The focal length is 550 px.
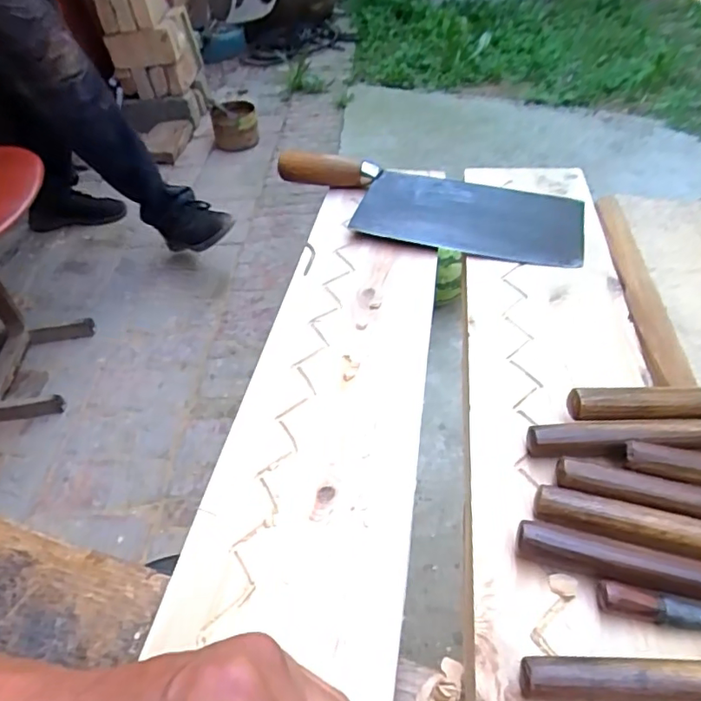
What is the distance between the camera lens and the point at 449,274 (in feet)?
3.845

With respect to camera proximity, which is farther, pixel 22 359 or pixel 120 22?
pixel 120 22

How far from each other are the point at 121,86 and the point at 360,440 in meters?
2.051

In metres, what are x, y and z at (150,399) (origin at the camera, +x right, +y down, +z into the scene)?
(-0.423, 0.104, 1.161)

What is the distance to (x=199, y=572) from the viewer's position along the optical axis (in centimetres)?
28.4

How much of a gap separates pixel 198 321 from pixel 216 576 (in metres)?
1.128

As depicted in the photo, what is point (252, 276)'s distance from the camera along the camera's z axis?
55.91 inches

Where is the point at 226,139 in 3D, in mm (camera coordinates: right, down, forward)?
(-432, -738, 1917)

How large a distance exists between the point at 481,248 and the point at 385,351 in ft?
0.454

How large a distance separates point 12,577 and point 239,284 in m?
1.112

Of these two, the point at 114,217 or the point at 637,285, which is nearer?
the point at 637,285

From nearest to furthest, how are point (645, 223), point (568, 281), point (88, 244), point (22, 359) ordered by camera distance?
point (568, 281) < point (645, 223) < point (22, 359) < point (88, 244)

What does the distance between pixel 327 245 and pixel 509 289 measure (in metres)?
0.164

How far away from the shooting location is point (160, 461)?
41.70 inches

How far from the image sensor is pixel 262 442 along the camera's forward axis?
0.342 m

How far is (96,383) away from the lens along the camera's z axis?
123.7 cm

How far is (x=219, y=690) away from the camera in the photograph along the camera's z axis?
17.4cm

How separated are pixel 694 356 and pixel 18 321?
1356 millimetres

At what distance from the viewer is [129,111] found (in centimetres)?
198.5

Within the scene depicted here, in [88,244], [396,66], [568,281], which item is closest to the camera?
[568,281]

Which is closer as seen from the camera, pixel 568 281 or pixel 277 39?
pixel 568 281

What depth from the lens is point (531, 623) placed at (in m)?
0.259

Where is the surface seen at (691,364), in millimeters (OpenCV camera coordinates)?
(226, 10, 365)
